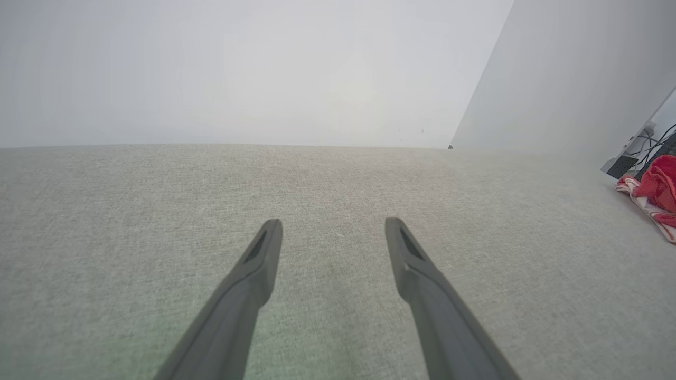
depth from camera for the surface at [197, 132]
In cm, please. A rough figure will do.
48 cm
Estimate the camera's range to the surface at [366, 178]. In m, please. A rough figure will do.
0.27 m
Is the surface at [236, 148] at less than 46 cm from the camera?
yes
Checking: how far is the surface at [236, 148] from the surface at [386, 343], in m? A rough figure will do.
0.25 m
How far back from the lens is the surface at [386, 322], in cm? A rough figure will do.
14 cm
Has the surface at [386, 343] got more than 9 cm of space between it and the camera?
yes
